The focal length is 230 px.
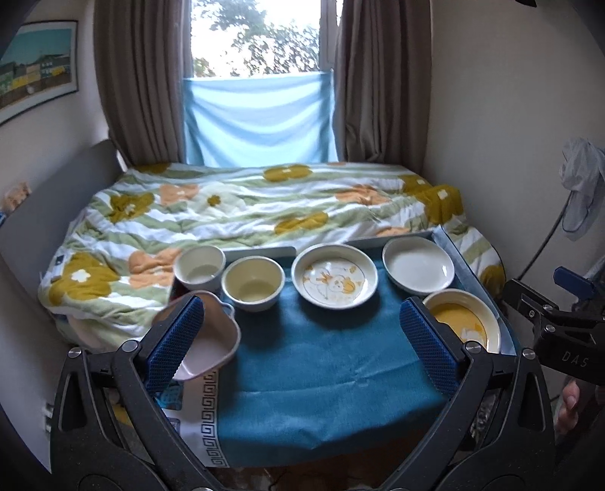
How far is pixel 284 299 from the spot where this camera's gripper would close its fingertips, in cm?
30.2

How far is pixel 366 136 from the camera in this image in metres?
1.232

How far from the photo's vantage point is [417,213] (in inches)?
36.19

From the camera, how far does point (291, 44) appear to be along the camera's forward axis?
3.471ft

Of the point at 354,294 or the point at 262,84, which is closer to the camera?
the point at 354,294

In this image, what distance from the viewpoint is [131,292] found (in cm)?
56.7

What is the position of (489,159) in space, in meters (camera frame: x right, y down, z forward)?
(0.855, -0.341, 0.770)

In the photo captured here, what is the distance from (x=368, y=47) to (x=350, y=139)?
58.5cm

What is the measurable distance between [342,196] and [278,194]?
0.961 feet

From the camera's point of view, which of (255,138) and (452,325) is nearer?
(452,325)

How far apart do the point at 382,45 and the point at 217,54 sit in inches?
37.23

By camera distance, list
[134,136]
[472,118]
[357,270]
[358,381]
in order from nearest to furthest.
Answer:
[358,381]
[357,270]
[472,118]
[134,136]

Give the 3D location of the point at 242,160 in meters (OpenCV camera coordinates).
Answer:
(-0.381, -0.455, 1.363)

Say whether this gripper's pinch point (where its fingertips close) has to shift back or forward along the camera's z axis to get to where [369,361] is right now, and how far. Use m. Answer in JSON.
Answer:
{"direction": "forward", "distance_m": 0.177}

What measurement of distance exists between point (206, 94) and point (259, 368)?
1386 mm

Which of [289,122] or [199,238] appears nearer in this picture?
[199,238]

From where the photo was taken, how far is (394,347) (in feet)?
1.041

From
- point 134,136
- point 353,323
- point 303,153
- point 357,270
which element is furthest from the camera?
point 303,153

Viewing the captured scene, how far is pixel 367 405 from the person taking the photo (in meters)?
0.255

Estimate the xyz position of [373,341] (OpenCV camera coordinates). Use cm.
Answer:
(11.3, 17.3, 33.4)

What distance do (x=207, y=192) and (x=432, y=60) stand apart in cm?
145.2

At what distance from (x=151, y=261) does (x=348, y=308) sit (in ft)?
2.302

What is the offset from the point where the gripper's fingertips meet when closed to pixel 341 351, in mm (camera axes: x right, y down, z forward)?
(61, 153, 204)

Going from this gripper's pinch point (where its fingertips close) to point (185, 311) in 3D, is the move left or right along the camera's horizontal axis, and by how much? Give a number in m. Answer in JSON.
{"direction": "left", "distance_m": 0.055}

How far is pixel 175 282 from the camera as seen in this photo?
15.44 inches

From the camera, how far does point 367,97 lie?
3.593ft

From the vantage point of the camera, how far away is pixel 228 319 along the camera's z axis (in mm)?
330
